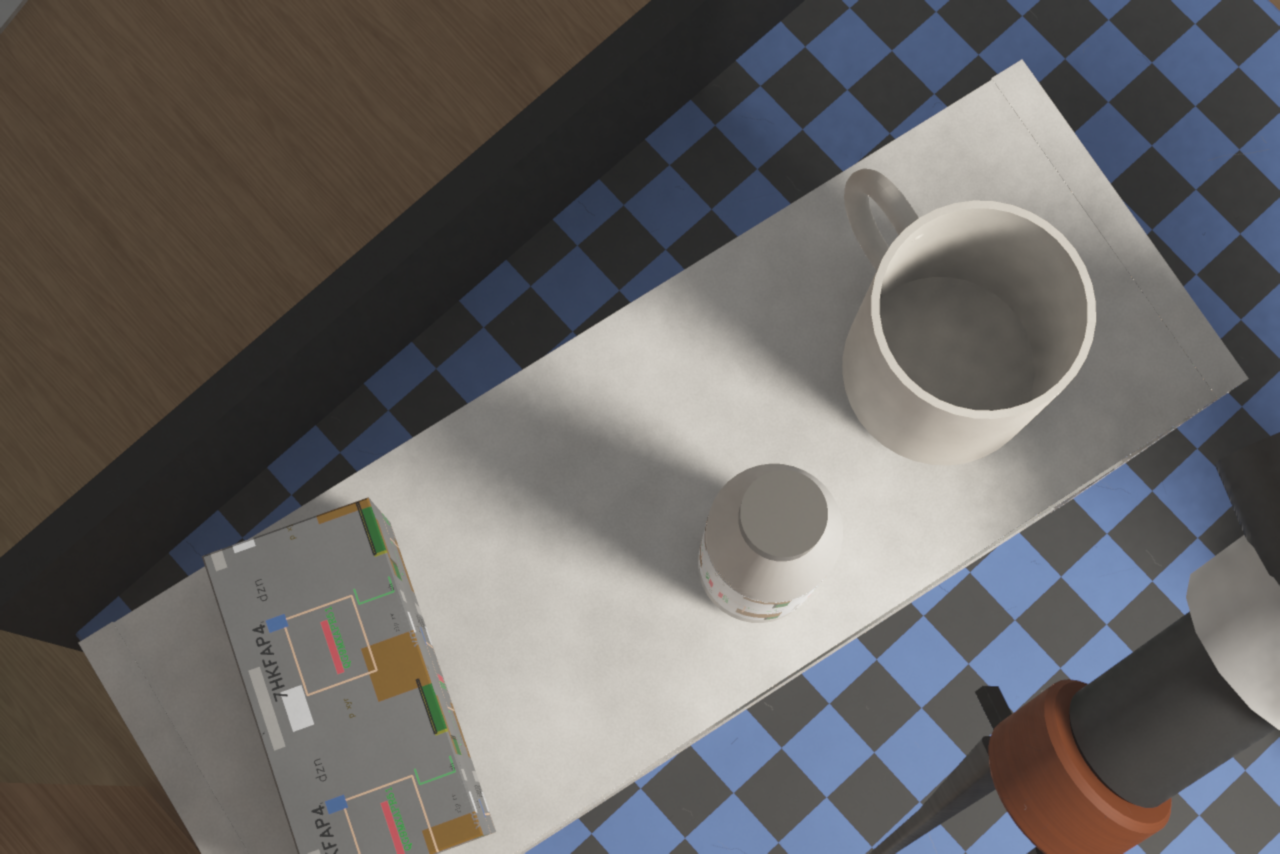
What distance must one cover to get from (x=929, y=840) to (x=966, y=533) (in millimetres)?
364

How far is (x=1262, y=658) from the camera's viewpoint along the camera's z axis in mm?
716

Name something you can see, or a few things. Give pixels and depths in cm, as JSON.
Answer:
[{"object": "mug", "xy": [961, 323], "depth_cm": 82.8}, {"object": "box", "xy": [347, 688], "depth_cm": 73.2}]

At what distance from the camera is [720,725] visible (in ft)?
3.672

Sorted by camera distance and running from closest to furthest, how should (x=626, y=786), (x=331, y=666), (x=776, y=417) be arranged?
(x=331, y=666), (x=776, y=417), (x=626, y=786)

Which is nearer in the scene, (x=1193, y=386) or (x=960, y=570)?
(x=1193, y=386)

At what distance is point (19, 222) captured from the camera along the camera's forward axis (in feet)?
6.196

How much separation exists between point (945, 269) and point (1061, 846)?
23.8 cm

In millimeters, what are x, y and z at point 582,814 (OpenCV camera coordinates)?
(-32, 218, 1110)

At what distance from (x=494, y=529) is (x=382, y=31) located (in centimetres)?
120.6

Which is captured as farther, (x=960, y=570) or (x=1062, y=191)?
(x=960, y=570)

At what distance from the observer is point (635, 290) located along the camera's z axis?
1.183 m

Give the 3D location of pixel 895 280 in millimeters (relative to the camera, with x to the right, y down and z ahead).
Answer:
(105, -60, 813)

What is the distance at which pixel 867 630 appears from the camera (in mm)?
1129

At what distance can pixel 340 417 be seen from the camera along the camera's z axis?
45.96 inches

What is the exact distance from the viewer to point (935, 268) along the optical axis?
2.682 ft

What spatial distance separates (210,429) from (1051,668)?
49.6cm

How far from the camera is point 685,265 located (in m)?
1.186
